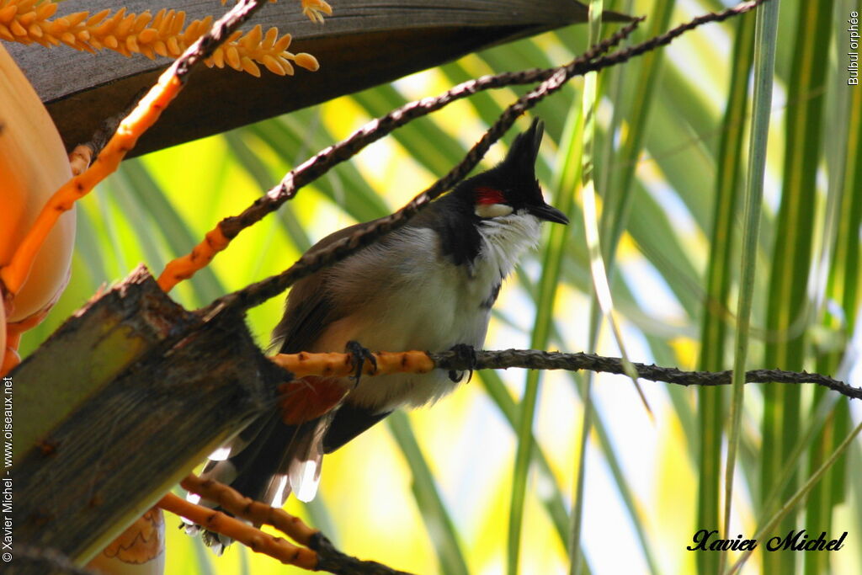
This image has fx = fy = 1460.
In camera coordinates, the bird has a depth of 0.53 metres.
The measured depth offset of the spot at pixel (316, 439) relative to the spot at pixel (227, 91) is 0.21 metres.
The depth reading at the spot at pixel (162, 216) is 0.40 metres.
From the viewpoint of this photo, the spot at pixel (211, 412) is 0.24 metres away.
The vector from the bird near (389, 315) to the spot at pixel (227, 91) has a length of 0.22 metres.
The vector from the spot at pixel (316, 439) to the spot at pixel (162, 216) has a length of 0.16 metres.
